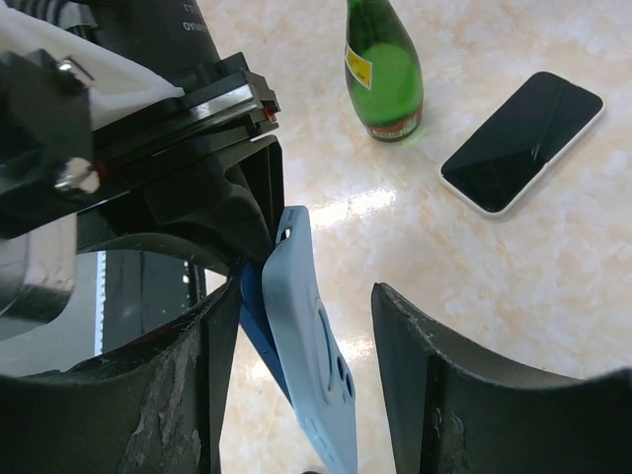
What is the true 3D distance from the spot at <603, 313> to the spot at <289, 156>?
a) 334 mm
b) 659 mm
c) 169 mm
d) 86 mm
a
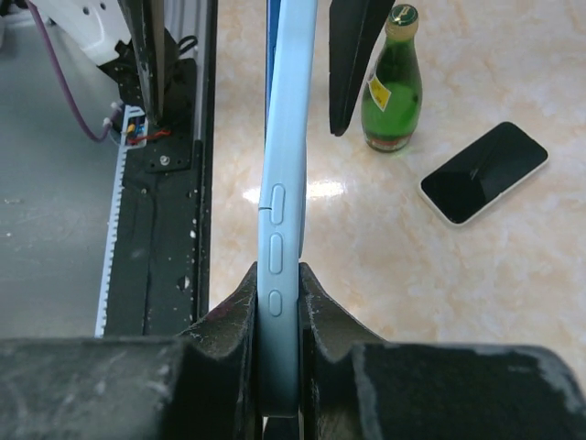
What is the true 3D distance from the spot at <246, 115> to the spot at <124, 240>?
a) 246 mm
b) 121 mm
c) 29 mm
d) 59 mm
a
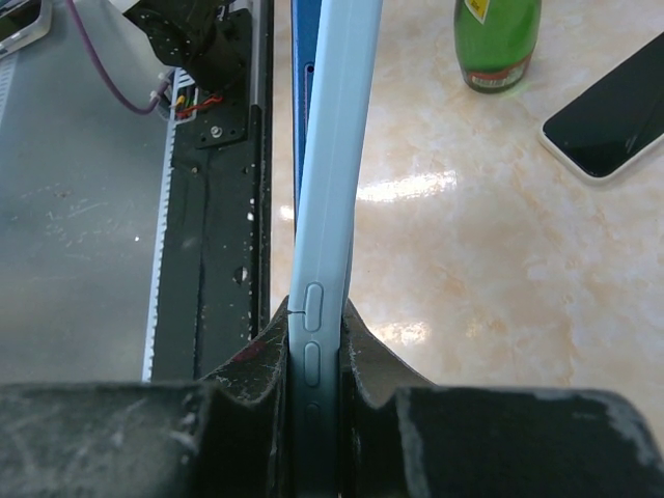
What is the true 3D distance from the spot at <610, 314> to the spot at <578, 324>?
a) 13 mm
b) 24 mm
b
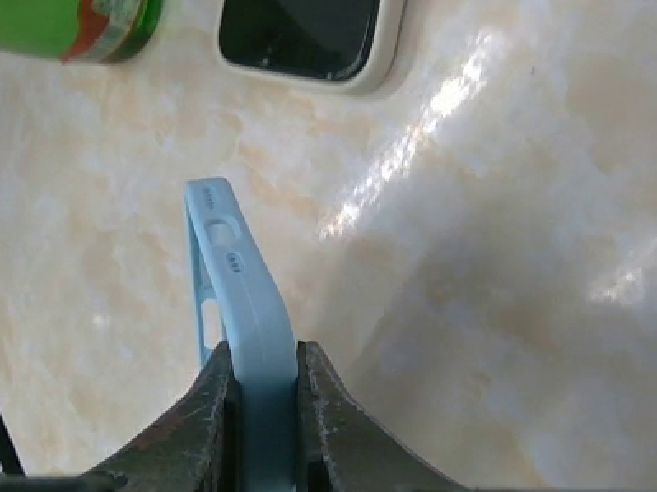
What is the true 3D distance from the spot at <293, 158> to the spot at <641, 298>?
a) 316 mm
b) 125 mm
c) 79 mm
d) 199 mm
b
